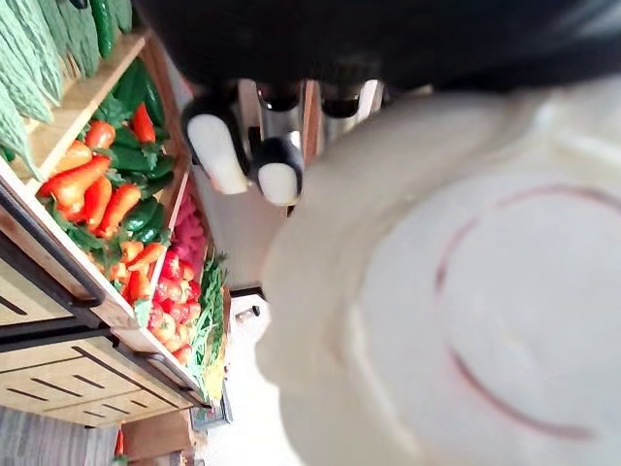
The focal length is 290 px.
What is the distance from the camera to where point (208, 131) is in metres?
0.093

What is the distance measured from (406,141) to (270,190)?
0.187ft

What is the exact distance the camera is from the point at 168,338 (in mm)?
795

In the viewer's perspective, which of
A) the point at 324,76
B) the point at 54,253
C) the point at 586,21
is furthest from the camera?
the point at 54,253

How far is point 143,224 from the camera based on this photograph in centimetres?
75.3

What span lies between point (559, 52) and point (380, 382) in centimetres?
6.4

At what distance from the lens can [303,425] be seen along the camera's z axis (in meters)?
0.075

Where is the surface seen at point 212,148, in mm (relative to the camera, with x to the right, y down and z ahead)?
(-35, -31, 98)

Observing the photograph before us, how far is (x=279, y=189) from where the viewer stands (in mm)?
106

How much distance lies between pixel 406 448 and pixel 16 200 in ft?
1.584

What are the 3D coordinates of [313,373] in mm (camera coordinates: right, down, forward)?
(-1, 32, 72)

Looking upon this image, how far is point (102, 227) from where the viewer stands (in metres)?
0.567

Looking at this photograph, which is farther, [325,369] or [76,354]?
[76,354]

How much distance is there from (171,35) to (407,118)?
2.10 inches

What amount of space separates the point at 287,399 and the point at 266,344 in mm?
16

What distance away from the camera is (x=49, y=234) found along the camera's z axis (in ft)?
1.305

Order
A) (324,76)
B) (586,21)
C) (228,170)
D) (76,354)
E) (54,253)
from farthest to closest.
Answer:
(76,354) > (54,253) > (228,170) > (324,76) > (586,21)

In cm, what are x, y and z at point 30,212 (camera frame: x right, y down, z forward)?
(-35.9, -3.7, 36.5)

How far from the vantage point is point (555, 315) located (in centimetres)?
5.1

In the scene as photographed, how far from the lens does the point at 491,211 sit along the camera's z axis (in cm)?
5.6

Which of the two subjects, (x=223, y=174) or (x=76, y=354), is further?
(x=76, y=354)

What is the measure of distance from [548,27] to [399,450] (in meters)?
0.077

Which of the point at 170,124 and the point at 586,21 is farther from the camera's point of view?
the point at 170,124
